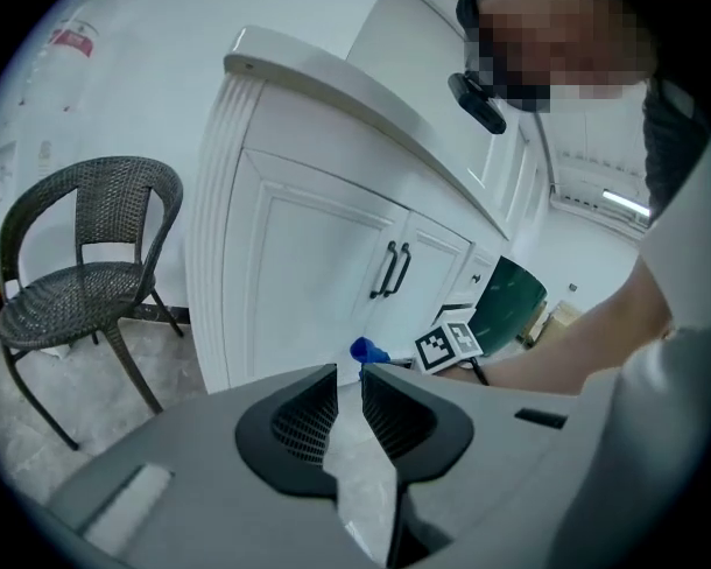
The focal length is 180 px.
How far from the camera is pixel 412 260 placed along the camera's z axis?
1.234 feet

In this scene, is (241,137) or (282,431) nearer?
(282,431)

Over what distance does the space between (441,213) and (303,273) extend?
0.314 metres

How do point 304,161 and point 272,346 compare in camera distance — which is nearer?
point 304,161

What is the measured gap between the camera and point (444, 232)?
382mm

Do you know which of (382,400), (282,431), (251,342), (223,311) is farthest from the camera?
(251,342)

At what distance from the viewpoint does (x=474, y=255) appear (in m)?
0.495

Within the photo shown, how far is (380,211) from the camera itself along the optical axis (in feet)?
0.921

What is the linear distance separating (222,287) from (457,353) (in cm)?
34.7

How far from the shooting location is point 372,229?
0.959ft

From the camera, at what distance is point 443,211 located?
0.348 meters

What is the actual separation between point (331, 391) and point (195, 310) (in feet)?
0.821

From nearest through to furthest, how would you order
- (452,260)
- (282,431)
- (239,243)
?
(282,431)
(239,243)
(452,260)

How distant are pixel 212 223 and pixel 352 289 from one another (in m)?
0.251

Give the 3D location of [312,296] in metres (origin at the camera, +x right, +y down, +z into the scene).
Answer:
(-0.074, 0.022, 0.301)

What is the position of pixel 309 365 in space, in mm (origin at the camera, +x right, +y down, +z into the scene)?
(-106, 189, 380)

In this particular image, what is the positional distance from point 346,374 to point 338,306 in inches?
9.58

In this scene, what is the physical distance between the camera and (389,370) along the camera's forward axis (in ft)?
0.320

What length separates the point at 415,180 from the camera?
0.916ft

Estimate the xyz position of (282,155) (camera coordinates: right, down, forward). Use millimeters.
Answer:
(-89, -159, 177)

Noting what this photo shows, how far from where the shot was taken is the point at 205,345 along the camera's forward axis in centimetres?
23.5

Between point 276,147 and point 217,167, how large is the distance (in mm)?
75
